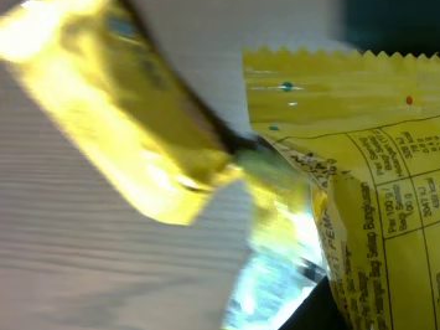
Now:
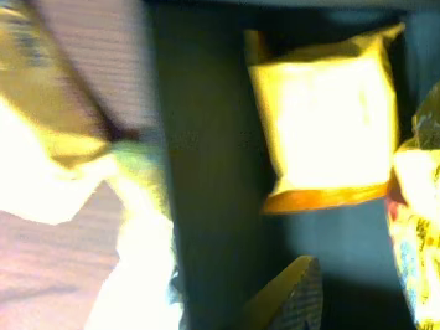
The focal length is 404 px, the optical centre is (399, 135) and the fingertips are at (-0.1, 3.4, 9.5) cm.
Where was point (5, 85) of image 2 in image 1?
[134, 109]
